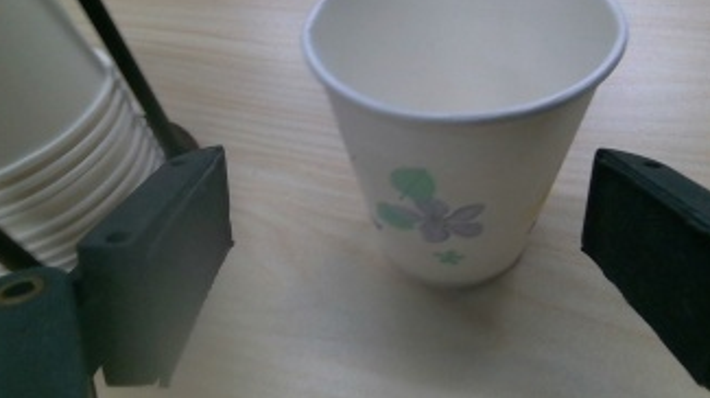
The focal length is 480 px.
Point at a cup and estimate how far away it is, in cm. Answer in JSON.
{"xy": [462, 42], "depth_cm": 14.7}
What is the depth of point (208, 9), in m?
0.298
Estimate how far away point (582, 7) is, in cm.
11.6
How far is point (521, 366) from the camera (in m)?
0.130
